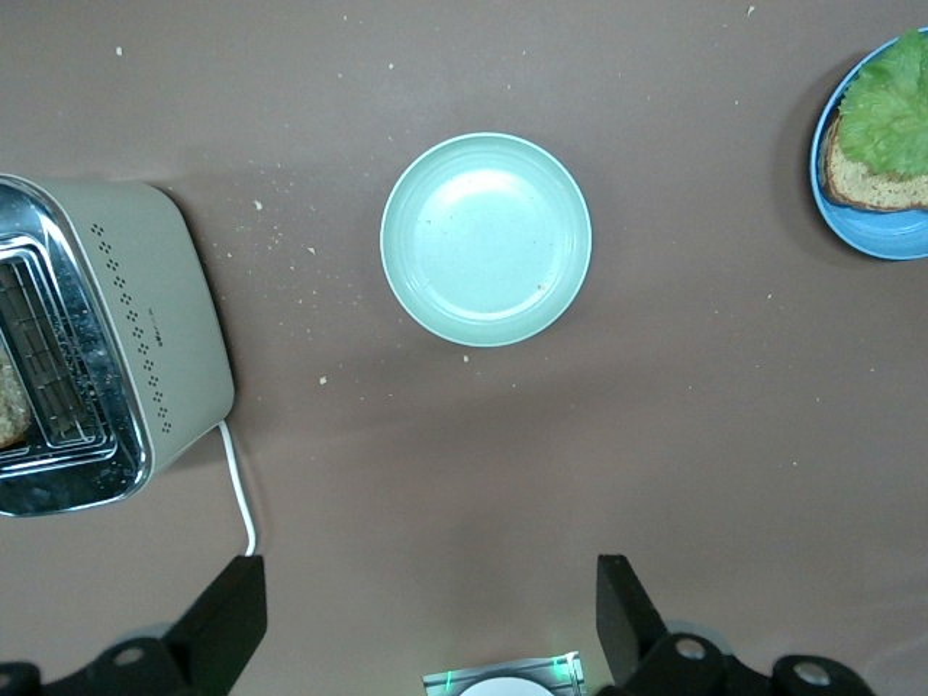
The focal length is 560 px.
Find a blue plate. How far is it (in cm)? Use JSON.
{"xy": [888, 235], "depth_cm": 53.6}
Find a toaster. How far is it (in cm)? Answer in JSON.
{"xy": [118, 376], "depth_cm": 40.4}
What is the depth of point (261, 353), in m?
0.582
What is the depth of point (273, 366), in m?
0.586
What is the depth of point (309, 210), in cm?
54.4
